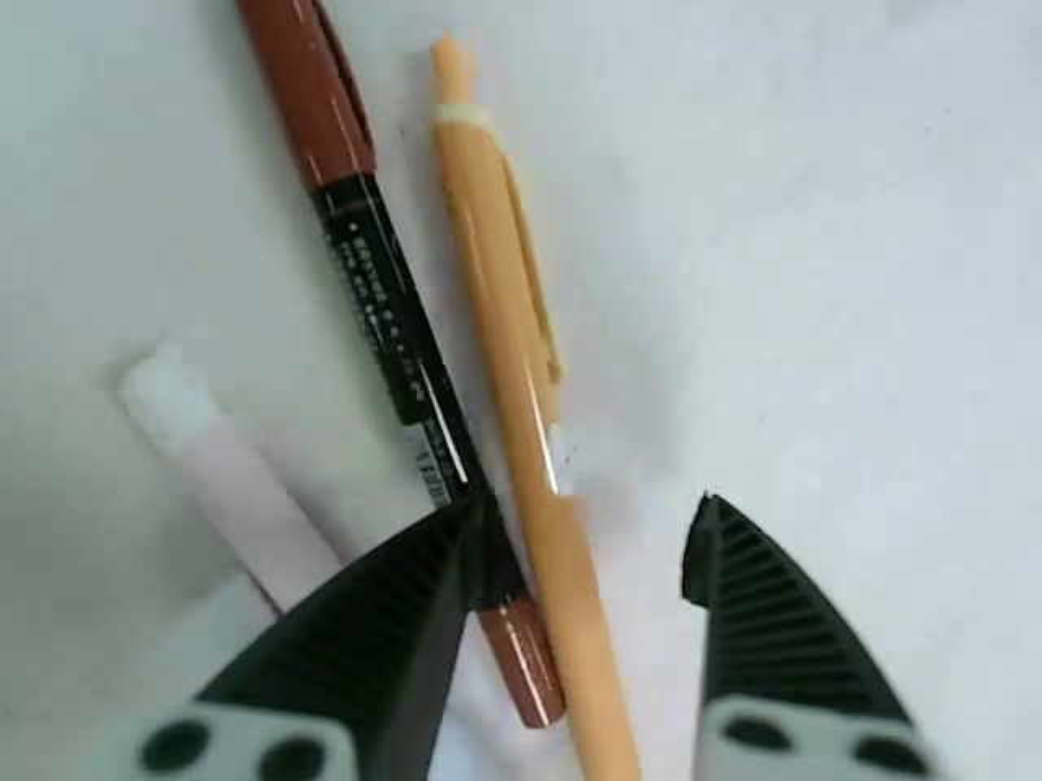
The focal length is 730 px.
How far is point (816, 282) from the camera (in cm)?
15.0
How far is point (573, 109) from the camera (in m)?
0.141
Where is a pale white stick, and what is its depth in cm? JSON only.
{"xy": [212, 456], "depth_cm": 13.8}
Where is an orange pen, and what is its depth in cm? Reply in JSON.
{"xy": [507, 357], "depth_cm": 13.5}
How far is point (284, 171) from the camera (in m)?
0.137
